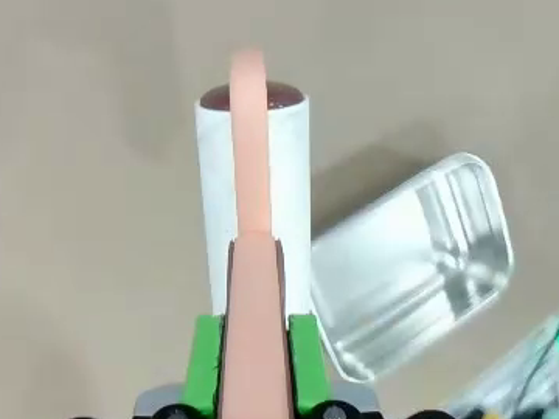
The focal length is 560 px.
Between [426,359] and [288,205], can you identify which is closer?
[288,205]

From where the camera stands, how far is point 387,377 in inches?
19.50

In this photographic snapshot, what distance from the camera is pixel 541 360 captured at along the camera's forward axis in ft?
2.586

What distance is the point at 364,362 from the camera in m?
0.442

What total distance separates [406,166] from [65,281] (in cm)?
28.8

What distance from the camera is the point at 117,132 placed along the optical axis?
379 mm

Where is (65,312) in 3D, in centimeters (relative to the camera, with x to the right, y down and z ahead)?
(-15.3, 7.5, 38.1)

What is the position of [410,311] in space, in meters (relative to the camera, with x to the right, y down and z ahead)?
(0.115, 0.089, 0.481)

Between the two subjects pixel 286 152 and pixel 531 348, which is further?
pixel 531 348

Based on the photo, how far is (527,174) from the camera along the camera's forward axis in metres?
0.528

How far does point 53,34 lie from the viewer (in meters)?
0.353

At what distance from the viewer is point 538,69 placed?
51.8 centimetres

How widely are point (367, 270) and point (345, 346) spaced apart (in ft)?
0.219

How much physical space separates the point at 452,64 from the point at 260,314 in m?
0.402

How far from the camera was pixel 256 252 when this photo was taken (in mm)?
165

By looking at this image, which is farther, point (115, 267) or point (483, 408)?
point (483, 408)

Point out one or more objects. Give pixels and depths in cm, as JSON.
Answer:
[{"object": "white roll", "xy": [289, 191], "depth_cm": 19.9}]

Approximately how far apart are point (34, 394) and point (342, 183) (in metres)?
0.291
